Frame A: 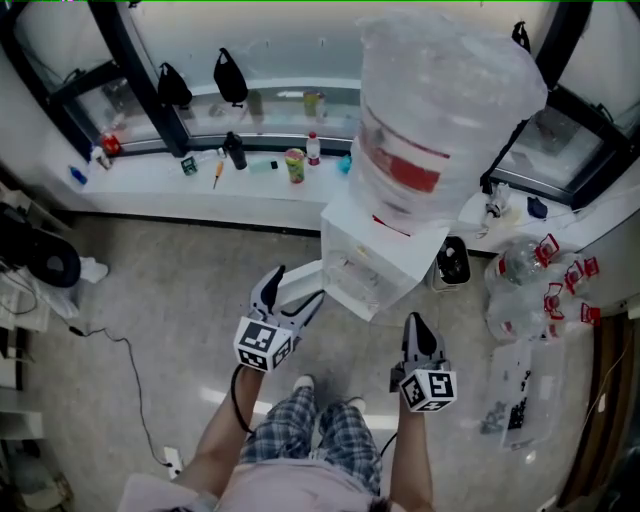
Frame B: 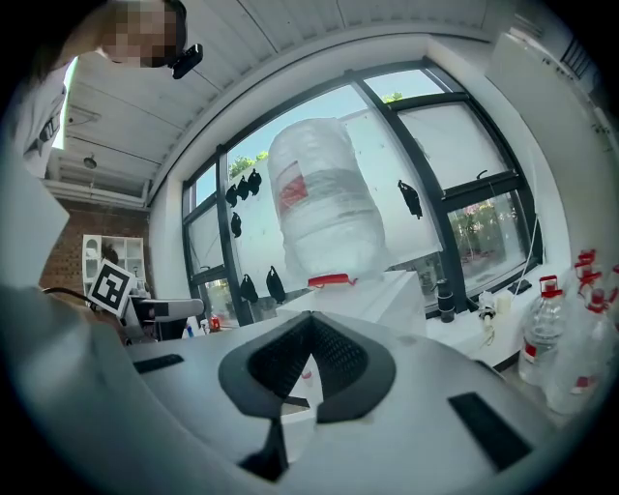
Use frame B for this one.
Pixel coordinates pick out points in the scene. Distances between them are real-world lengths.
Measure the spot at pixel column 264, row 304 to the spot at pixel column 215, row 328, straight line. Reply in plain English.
~0.92 m

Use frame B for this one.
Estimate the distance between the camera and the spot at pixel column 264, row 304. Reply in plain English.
I'd say 1.24 m.

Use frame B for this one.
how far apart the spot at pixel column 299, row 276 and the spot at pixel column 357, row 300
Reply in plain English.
That's roughly 0.15 m.

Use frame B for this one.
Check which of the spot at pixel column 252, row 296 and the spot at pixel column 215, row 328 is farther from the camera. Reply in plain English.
The spot at pixel column 215, row 328 is further away.

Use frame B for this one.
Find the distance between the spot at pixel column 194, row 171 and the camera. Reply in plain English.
Roughly 1.74 m from the viewpoint.

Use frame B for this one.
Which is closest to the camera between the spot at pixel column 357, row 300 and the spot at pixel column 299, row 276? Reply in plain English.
The spot at pixel column 357, row 300 is nearer.

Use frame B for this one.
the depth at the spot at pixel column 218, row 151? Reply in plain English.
1.47 m from the camera.

